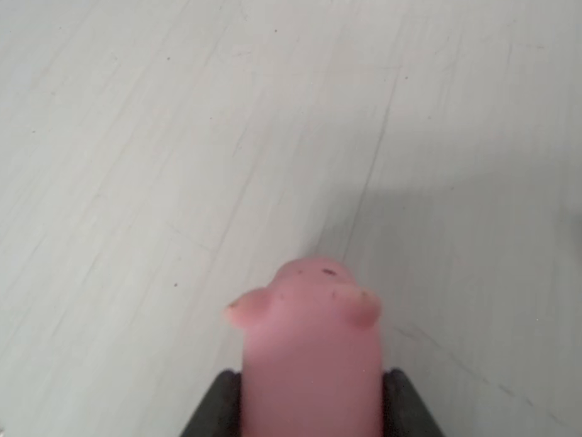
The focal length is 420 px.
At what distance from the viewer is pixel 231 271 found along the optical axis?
4.89 inches

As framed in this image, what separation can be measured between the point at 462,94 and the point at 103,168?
0.120 meters

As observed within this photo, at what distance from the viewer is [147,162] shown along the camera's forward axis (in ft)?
0.455

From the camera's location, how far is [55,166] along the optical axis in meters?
0.142

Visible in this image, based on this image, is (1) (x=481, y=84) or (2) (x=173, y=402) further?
(1) (x=481, y=84)

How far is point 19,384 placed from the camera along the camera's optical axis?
12.1 cm

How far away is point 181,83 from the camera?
0.148 metres

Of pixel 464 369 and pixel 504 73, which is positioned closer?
pixel 464 369

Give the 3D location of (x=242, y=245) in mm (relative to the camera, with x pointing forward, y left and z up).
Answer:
(126, 14, -6)

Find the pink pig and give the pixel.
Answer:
(312,390)

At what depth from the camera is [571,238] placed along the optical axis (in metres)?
0.116

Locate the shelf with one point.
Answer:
(187, 77)

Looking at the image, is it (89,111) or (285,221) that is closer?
(285,221)

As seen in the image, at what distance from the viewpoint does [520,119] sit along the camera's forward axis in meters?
0.129

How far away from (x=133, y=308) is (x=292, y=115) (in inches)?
2.82

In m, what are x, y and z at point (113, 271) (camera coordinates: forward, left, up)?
(0.128, 0.050, -0.013)

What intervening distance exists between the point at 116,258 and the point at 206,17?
0.090 meters

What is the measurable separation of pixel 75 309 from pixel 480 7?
163mm

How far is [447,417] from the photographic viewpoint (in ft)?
0.350
